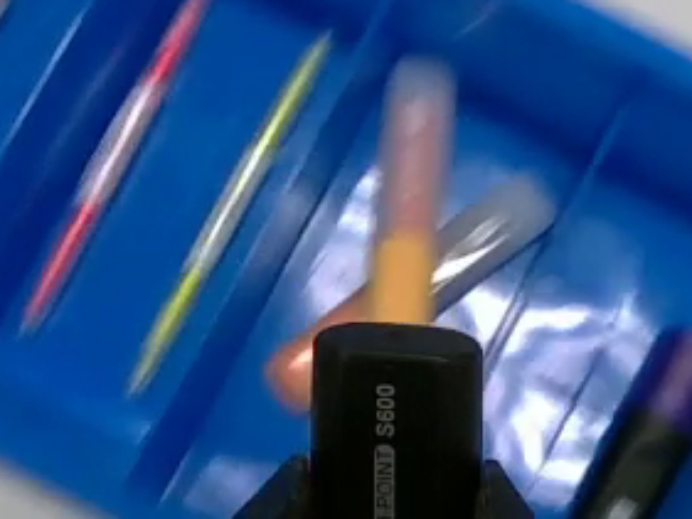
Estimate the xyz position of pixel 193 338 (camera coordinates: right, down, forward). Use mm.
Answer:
(-55, 29, 357)

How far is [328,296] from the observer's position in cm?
35.6

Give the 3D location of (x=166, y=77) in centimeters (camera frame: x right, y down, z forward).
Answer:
(-6.5, -6.6, 37.3)

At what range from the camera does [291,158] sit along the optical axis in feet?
1.206

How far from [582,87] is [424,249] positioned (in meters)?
0.074

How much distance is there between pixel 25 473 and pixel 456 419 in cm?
17.9

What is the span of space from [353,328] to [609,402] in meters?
0.231

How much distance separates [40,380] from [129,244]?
0.059 metres

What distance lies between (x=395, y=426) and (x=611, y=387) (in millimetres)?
234

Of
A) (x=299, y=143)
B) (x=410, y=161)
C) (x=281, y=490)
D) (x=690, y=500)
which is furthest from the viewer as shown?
(x=299, y=143)

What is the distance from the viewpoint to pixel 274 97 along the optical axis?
372 millimetres

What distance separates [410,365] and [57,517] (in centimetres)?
26.3

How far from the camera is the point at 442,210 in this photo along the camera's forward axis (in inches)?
13.68

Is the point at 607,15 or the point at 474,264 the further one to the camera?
the point at 474,264

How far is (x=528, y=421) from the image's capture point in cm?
34.3

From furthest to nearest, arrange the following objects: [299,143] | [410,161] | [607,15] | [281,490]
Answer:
[299,143]
[410,161]
[607,15]
[281,490]

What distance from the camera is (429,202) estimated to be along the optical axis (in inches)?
13.34

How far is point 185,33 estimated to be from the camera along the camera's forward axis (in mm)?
376

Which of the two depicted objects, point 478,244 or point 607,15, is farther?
point 478,244

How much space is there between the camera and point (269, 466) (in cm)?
34.5

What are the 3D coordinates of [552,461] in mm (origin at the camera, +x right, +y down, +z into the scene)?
(75, 73, 340)

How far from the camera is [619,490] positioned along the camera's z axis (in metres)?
0.318
